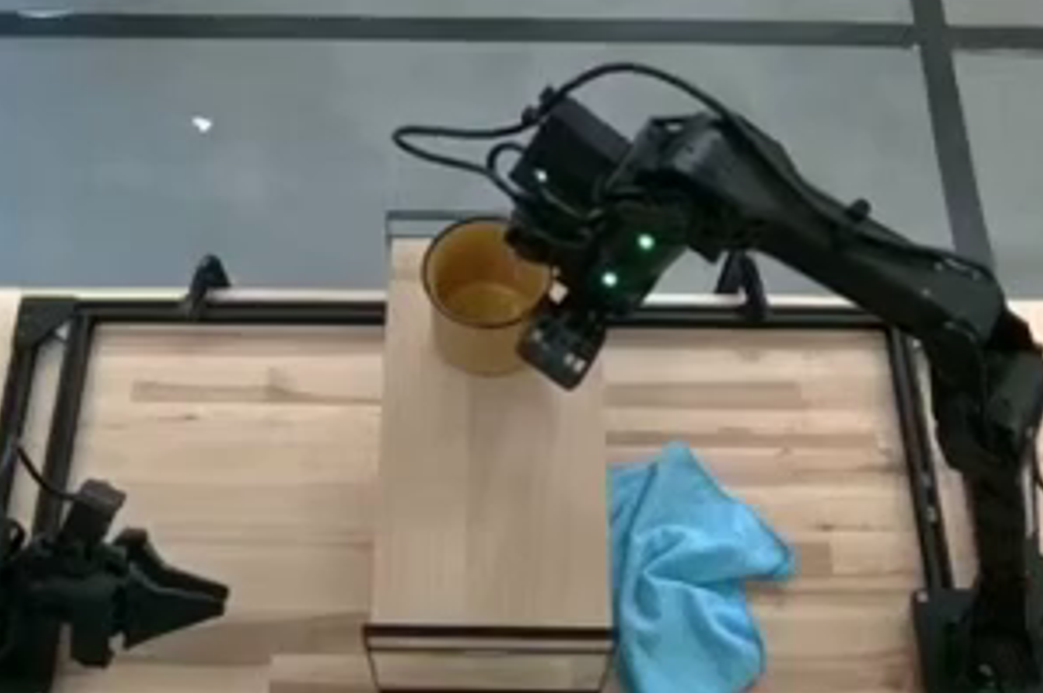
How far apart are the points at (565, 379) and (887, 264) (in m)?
0.241
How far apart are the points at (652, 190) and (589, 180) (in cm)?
6.2
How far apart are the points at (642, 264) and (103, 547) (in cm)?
47.2
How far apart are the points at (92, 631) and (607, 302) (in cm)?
44.5
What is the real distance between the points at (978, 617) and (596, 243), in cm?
44.5
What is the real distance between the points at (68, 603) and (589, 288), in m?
0.459
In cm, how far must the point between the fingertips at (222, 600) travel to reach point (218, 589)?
1.9
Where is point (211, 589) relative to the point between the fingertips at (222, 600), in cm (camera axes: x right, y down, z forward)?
-1.2, -0.7, 1.6
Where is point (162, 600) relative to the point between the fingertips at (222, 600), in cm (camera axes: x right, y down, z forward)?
-3.7, -0.4, -4.0
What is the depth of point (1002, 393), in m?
0.723
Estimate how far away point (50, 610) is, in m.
0.844
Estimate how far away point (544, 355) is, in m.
0.823
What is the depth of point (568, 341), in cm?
83.0
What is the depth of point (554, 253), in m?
0.819
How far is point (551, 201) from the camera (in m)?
0.837
